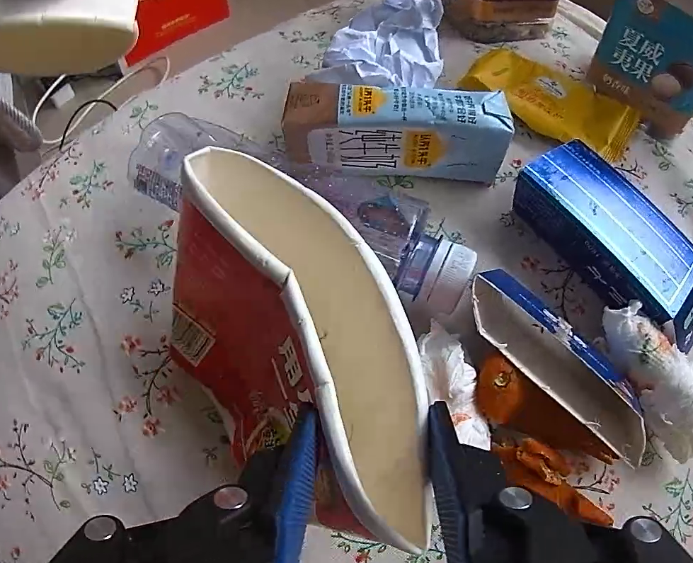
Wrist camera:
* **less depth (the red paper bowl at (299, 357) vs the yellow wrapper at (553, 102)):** the red paper bowl
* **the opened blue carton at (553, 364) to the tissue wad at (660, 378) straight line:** 6.6 cm
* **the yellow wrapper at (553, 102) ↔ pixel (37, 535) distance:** 41.6 cm
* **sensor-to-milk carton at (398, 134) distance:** 21.3 cm
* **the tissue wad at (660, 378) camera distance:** 16.2 cm
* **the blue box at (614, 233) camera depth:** 18.9 cm
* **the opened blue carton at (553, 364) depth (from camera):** 15.5 cm
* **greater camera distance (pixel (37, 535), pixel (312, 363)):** pixel (37, 535)
